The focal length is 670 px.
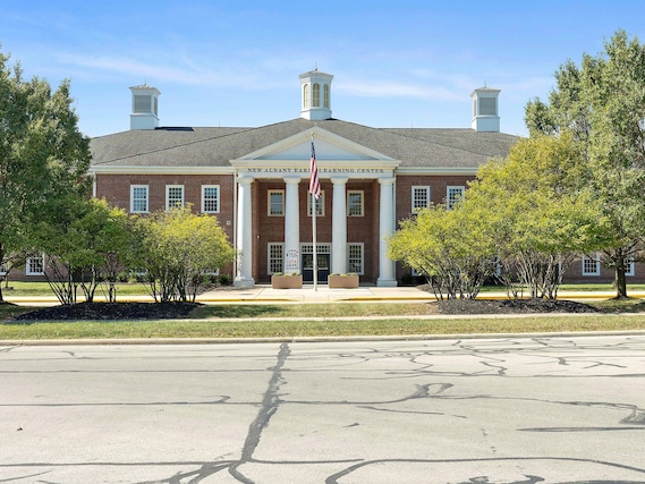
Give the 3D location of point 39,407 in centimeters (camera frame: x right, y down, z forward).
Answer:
(-346, 202, 820)

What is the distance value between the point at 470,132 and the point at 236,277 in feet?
75.3

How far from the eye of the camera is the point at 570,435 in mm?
6710

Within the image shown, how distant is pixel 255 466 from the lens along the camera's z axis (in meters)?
5.80

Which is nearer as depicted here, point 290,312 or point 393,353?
point 393,353

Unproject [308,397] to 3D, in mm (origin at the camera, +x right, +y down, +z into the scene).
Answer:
(-177, 2021, 8757)

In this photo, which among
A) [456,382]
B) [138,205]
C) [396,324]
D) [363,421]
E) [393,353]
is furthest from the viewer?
[138,205]

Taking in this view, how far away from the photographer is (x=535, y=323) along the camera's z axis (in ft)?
58.8

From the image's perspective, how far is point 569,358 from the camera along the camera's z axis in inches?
479

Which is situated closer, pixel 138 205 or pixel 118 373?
pixel 118 373

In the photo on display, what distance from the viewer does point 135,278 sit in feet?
71.5

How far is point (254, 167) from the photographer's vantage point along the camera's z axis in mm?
39034

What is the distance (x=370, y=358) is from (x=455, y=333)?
4.22 metres

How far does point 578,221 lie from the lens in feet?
72.9

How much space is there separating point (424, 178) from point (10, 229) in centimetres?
2616

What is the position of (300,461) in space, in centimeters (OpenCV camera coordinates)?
(-19, 194, 594)

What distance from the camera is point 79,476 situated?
5575 mm

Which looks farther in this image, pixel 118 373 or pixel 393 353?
pixel 393 353

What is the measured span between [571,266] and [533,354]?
31478mm

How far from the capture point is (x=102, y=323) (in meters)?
18.2

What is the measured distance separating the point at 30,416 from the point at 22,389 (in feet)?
6.25

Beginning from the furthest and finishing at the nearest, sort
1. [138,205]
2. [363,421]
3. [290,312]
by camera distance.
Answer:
[138,205] > [290,312] > [363,421]

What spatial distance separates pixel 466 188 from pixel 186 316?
2485 cm
